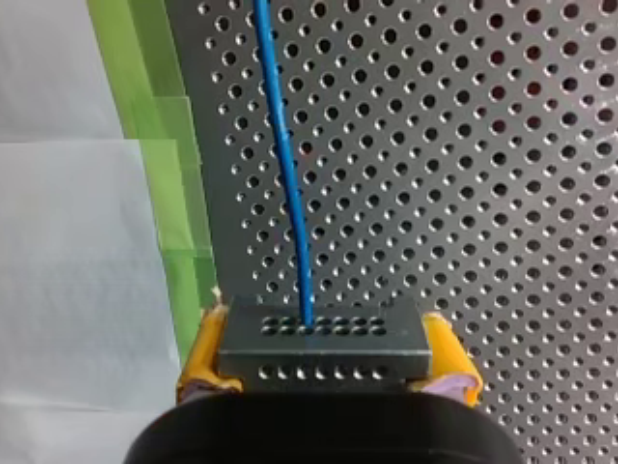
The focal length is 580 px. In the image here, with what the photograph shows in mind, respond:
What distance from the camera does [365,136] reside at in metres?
0.376

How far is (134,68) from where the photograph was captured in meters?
0.382

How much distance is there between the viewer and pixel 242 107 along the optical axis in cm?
37.9

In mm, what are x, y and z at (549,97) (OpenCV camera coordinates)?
(142, -79, 345)

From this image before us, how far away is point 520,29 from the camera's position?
1.099 feet

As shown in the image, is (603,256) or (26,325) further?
(26,325)

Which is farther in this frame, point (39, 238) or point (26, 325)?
point (26, 325)

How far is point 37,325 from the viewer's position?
495mm

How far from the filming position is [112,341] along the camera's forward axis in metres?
0.480

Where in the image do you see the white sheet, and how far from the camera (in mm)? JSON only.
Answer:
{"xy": [20, 240], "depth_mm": 459}

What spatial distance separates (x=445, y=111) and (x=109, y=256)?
268 millimetres

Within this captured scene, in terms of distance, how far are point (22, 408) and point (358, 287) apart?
355 millimetres

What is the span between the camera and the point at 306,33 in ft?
1.171

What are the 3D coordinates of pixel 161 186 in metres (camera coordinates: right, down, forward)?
(-0.104, -0.032, 0.410)

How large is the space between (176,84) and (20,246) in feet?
0.639

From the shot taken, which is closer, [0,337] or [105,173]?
[105,173]

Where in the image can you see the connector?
(325, 335)

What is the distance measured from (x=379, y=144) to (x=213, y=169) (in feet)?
0.374

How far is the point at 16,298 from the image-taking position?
0.488m
